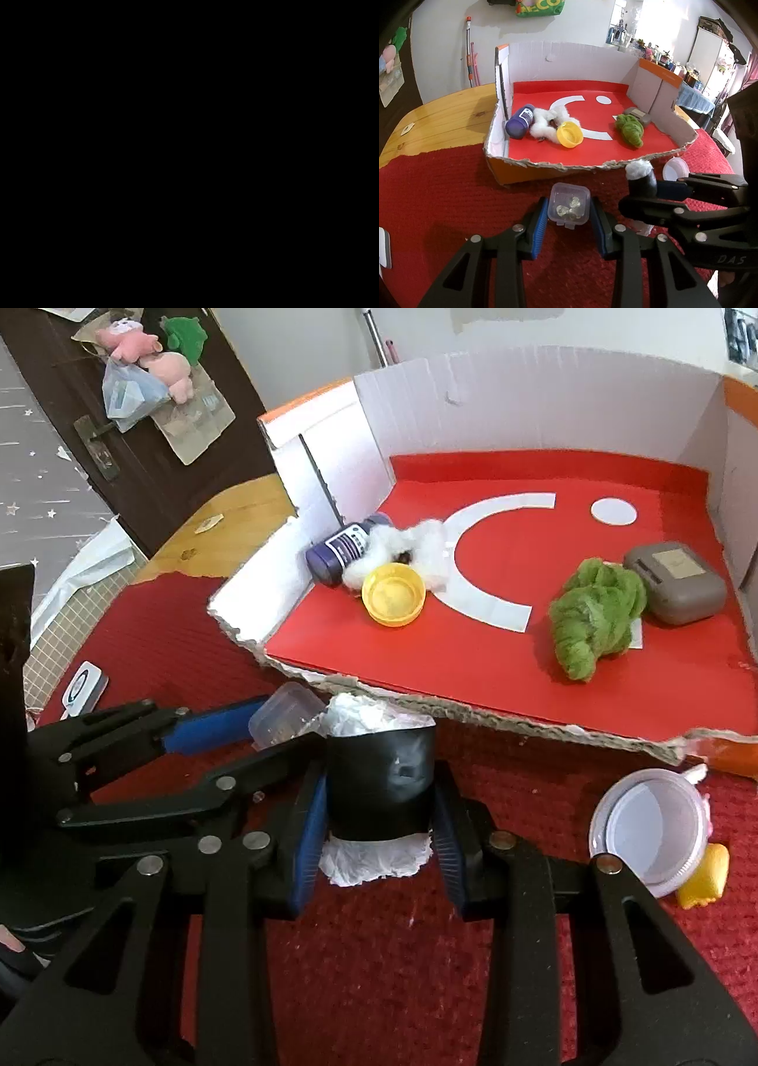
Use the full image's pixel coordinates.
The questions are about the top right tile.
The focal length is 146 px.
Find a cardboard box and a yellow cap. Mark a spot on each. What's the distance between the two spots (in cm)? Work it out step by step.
Cardboard box: at (568, 53), depth: about 21.6 cm
Yellow cap: at (569, 134), depth: about 16.4 cm
Gap across the image: about 17.4 cm
Depth gap = 21.6 - 16.4 = 5.2 cm
Distance = sqrt(gap across the image^2 + depth gap^2) = sqrt(17.4^2 + 5.2^2) = 18.2 cm
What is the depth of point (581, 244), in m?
0.11
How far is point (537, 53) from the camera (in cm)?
20.1
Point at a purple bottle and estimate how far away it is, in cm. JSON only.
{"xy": [520, 121], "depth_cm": 15.5}
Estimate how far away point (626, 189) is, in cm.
15.0
